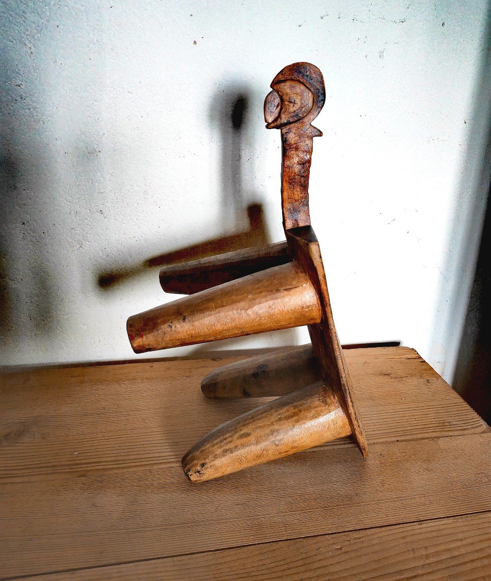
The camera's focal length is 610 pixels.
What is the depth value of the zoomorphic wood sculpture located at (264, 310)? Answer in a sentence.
From where the picture was taken, the zoomorphic wood sculpture located at (264, 310) is about 55.6 cm away.
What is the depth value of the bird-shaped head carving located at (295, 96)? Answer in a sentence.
From where the picture was taken, the bird-shaped head carving located at (295, 96) is about 56.5 cm away.
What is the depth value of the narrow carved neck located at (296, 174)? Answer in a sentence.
From where the picture was taken, the narrow carved neck located at (296, 174) is about 60.0 cm away.
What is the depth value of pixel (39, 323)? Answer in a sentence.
From where the picture was taken, pixel (39, 323) is about 82.3 cm away.
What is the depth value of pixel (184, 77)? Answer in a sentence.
From where the picture was taken, pixel (184, 77) is about 71.8 cm away.
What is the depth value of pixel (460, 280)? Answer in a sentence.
From where the picture was taken, pixel (460, 280) is about 88.4 cm away.
